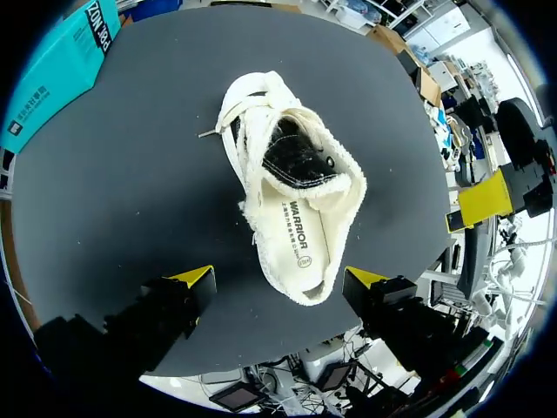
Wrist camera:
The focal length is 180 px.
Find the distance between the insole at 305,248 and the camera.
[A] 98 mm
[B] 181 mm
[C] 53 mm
[B]
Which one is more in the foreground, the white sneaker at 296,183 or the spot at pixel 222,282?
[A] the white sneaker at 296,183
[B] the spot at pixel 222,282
[A]
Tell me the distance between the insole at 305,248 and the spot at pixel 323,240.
22 mm.
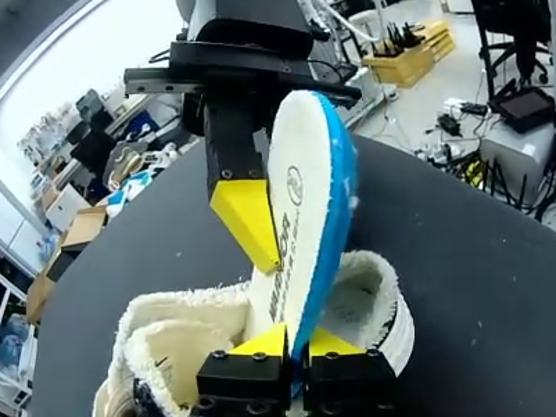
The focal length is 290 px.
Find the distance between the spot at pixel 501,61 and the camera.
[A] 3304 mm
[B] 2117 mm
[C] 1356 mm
[C]
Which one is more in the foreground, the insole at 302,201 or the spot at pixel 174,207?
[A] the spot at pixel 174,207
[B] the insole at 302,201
[B]
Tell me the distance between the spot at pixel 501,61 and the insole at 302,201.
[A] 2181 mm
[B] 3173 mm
[A]
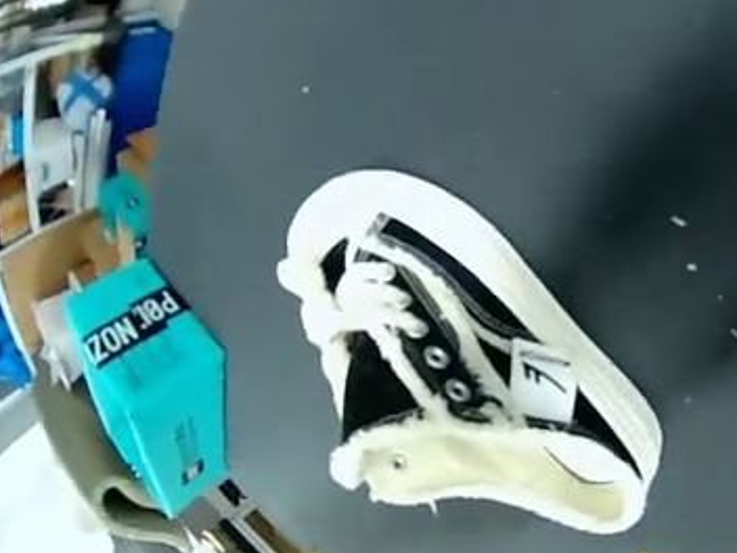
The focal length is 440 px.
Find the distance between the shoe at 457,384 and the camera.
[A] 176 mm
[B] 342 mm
[A]
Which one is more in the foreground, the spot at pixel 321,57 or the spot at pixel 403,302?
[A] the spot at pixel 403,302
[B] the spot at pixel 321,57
[A]
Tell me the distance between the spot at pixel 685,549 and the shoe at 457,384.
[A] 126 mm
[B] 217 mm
[B]
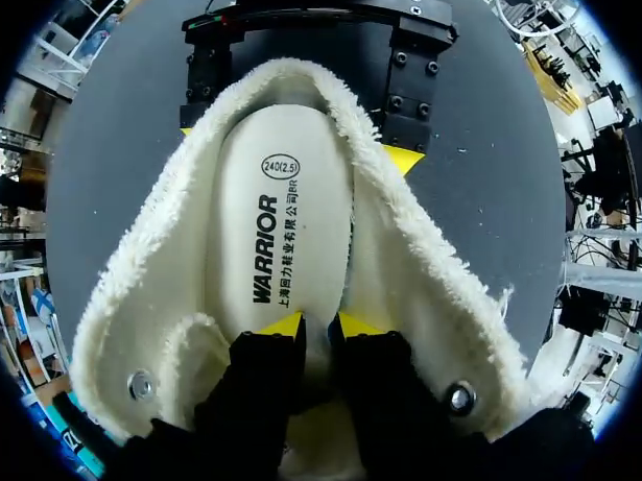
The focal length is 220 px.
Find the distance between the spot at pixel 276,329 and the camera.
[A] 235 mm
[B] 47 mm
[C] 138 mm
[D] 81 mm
[D]
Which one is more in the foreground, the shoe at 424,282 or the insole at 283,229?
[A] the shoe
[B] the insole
[A]
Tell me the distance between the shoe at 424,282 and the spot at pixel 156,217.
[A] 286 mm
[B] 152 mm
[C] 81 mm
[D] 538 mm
[C]
